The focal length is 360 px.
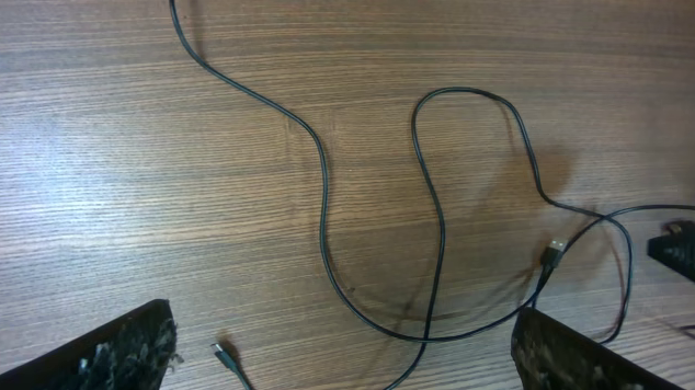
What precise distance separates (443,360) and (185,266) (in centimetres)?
22.6

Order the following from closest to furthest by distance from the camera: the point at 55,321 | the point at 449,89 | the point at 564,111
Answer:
the point at 55,321 < the point at 449,89 < the point at 564,111

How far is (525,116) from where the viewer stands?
1.101 feet

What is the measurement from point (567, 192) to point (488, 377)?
0.189 metres

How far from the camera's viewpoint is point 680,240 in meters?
0.274

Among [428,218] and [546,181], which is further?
[546,181]

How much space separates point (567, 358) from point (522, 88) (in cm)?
32.0

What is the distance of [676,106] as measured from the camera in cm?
37.7

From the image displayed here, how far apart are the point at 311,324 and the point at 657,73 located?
17.16 inches

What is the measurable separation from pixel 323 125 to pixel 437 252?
146mm

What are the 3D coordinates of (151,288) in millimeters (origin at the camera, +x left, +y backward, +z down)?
(144, -260, 69)

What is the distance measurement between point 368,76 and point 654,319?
1.231 ft

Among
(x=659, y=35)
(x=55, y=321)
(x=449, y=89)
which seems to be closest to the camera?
(x=55, y=321)

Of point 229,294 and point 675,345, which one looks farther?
point 675,345

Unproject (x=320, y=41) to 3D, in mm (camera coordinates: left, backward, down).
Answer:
(22, -298, -129)

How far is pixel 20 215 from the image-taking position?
0.803 ft

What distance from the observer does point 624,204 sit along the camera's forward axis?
35.5 centimetres

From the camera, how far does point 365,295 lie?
0.293m

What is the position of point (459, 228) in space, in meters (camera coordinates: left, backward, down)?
(-0.100, -0.315, 0.030)

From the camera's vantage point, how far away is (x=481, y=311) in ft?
1.033

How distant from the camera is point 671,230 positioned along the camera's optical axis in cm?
36.5

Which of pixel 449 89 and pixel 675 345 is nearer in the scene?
pixel 449 89

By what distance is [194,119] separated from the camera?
0.273 metres
